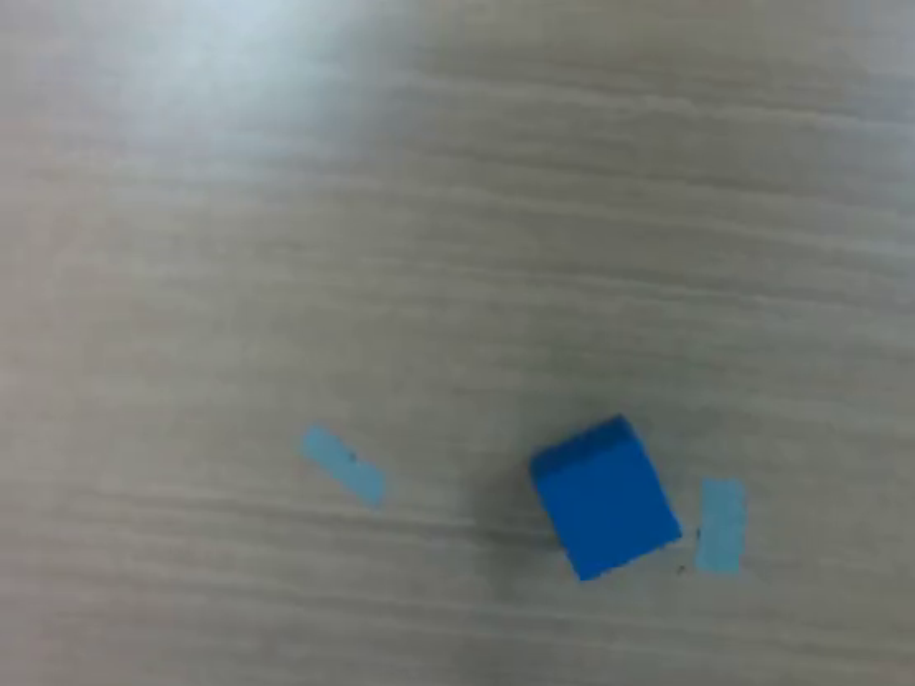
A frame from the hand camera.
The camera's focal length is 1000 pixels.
To swap the places of the blue cube at (599, 487) and the pale blue tape strip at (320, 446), which way in the image must the blue cube at (599, 487) move, right or left?
left
Is the x-value of the pale blue tape strip larger than that of the blue cube at (599, 487) in the image?
no
